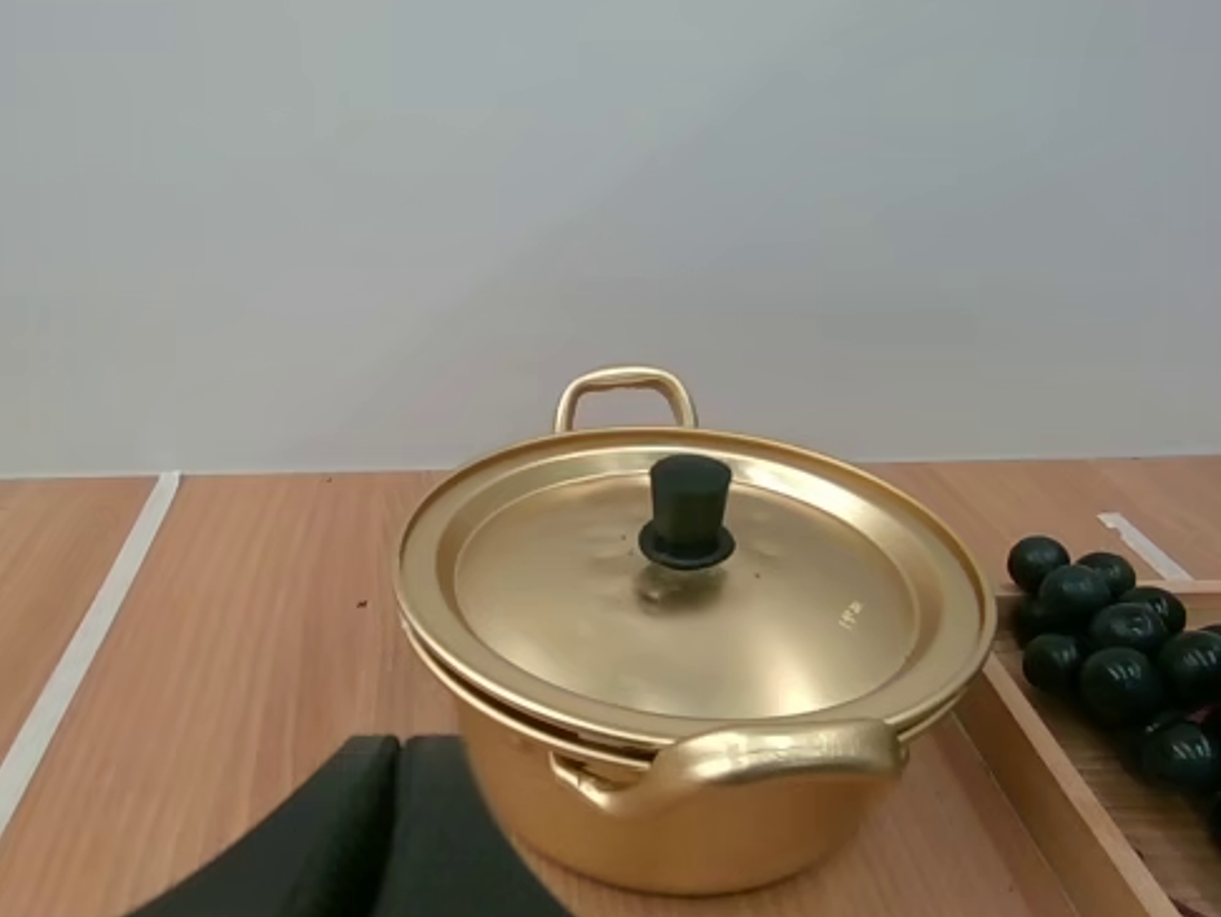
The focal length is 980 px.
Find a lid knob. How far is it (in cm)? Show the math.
Position in the image: (684, 538)
Endpoints: (687, 455), (687, 569)
Span in pixels = 569 - 455 = 114 px
True span ≈ 3.2 cm
Depth = focal length · true span / span in pixels = 980 · 3.2 / 114 = 27.5 cm
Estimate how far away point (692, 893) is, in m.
0.269
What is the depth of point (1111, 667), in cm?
29.1
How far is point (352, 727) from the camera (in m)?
0.334
